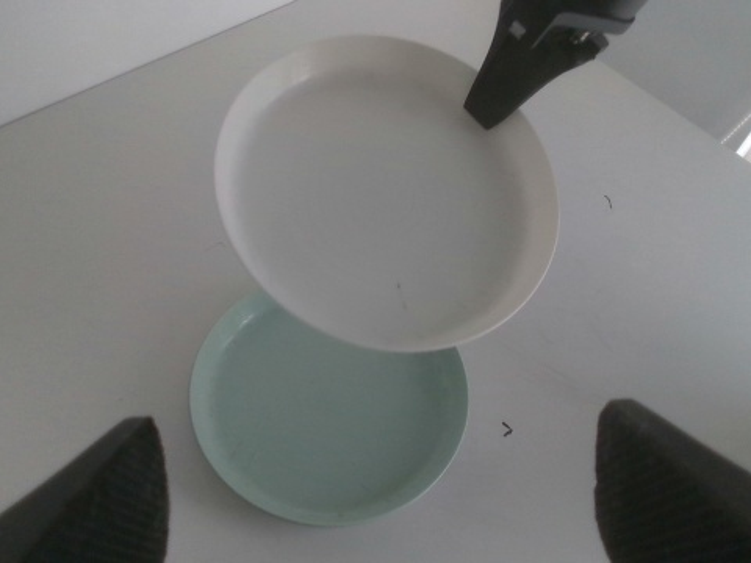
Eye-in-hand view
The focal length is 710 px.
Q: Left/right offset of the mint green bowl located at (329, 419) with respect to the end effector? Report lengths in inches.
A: 1.1 inches left
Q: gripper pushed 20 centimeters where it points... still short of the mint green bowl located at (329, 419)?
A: yep
